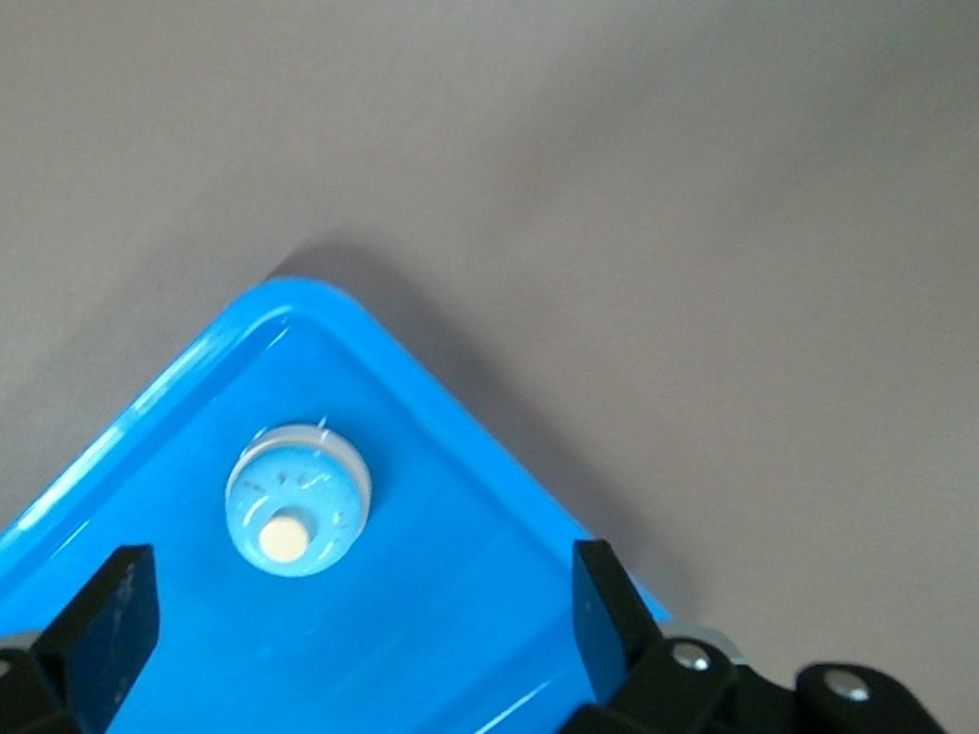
I'm curious how wide the bell is.
(A) 84mm
(B) 60mm

B

How far is the bell from where the picture was taken?
(A) 289mm
(B) 437mm

A

